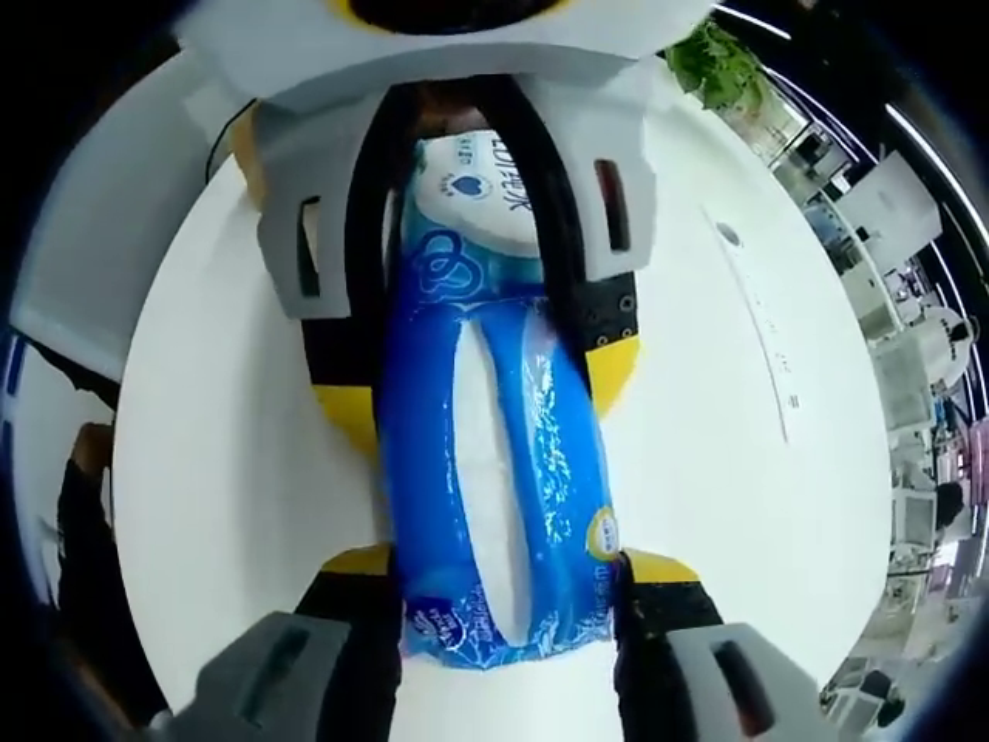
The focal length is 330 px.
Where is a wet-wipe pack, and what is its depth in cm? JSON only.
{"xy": [489, 433], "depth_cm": 9.5}
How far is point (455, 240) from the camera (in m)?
0.122
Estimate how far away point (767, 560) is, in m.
0.182
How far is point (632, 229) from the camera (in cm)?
7.6
